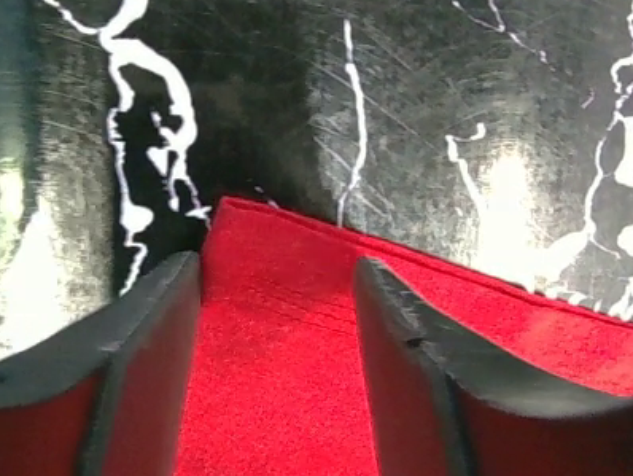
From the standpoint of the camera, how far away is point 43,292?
14.5 cm

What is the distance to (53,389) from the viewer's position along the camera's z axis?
69 millimetres

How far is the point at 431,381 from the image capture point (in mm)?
80

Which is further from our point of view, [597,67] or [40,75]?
[597,67]

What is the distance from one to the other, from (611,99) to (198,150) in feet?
0.35

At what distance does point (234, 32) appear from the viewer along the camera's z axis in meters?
0.14

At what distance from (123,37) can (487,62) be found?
3.41 inches

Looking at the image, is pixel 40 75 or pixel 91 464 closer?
pixel 91 464

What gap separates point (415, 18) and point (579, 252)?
0.260 ft

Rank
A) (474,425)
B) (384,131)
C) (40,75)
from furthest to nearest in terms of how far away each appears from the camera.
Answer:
(384,131), (40,75), (474,425)

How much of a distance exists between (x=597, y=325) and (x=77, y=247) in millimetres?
142

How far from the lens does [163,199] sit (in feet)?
0.47

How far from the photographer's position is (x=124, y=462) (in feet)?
0.26

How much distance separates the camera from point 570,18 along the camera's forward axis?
152mm

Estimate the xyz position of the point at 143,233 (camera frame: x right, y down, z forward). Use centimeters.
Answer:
(-4.1, -0.1, 14.6)

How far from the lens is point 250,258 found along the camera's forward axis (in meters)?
0.15

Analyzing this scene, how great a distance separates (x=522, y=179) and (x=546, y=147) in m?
0.01

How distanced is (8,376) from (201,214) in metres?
0.08

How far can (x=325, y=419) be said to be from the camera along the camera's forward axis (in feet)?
0.56

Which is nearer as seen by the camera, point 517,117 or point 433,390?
point 433,390

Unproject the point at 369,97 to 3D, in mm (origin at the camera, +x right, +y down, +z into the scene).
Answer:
(13, -34, 148)

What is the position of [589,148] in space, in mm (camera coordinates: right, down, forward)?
(71, -24, 165)

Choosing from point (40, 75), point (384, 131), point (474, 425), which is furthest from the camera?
point (384, 131)
